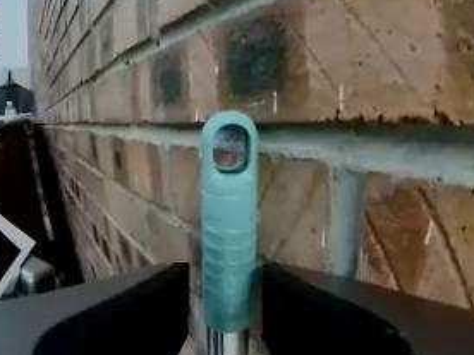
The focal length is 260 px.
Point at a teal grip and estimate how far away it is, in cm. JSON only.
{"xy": [227, 187], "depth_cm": 9.6}
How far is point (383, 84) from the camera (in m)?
0.07
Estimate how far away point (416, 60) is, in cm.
5.8
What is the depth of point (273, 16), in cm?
9.1
